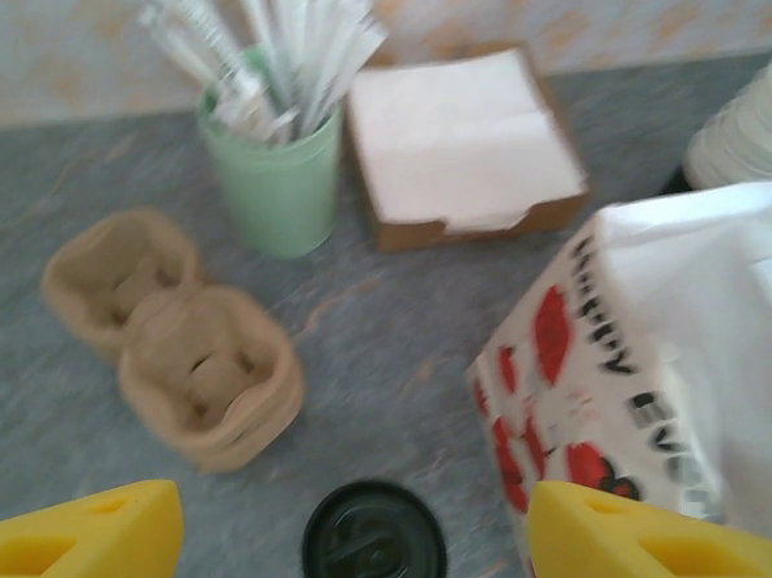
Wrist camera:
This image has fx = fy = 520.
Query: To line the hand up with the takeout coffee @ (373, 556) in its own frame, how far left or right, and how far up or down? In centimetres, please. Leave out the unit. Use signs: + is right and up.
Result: [+1.2, -18.4]
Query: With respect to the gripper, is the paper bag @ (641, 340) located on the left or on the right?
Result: right
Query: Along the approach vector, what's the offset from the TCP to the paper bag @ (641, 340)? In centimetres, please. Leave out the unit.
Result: 11.6
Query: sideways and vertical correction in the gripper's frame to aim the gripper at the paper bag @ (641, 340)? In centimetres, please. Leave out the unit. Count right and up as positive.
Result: [+11.8, -2.8]
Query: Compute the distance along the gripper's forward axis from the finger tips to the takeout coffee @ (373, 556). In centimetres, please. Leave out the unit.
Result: 13.8
